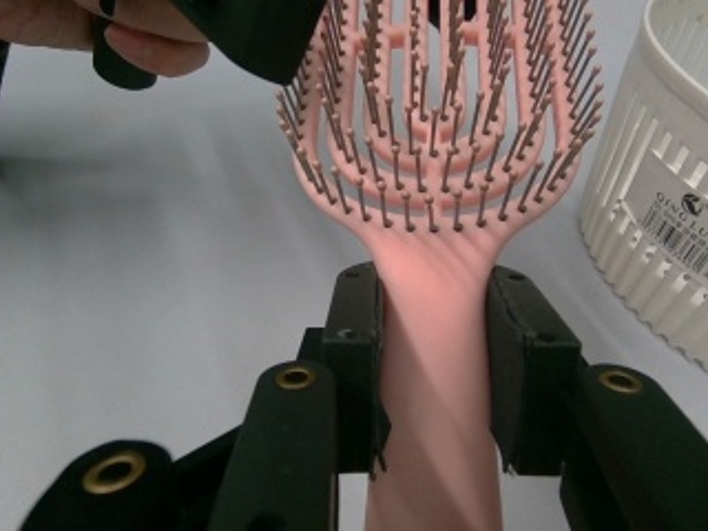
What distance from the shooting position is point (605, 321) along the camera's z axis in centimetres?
20.5

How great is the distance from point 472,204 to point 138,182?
25.3cm

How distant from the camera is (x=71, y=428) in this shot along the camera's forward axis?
19.7 cm

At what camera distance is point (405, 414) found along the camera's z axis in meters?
0.080

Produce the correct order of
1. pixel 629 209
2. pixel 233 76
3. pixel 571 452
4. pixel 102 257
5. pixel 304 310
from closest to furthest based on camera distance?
pixel 571 452, pixel 629 209, pixel 304 310, pixel 102 257, pixel 233 76

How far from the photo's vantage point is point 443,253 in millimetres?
81

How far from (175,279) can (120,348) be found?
0.131 feet

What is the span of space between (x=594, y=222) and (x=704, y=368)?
7.5 cm

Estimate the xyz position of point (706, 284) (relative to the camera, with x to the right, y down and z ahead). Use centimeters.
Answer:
(12.3, 0.7, 16.0)

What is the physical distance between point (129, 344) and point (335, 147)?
17.2 cm

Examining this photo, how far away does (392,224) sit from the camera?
82mm

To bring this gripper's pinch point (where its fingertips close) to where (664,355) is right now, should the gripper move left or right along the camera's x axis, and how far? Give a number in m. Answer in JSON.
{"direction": "right", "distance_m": 0.115}

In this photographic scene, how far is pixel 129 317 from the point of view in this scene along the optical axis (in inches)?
8.96

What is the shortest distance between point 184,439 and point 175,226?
0.382 feet

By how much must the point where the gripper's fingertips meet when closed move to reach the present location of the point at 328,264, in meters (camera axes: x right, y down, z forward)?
(-0.028, -0.007, 0.126)

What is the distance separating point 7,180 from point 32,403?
0.514 ft

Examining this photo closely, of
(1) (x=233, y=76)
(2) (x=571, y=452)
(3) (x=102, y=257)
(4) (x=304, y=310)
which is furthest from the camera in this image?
(1) (x=233, y=76)

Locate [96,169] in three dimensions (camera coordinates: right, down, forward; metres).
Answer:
(-0.154, -0.058, 0.296)

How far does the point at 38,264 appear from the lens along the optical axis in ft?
0.828

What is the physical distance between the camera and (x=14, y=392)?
20.9 centimetres

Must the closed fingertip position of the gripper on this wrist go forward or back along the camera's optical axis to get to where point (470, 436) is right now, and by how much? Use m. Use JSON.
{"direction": "back", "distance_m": 0.032}

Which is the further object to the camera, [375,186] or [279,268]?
[279,268]

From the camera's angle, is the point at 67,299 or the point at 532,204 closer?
the point at 532,204

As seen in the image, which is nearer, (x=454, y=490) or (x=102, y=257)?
(x=454, y=490)

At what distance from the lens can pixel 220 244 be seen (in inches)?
9.89

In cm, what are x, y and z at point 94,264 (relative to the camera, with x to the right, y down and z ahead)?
(-13.1, -0.1, 24.9)

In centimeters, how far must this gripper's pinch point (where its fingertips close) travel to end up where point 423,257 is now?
3.2
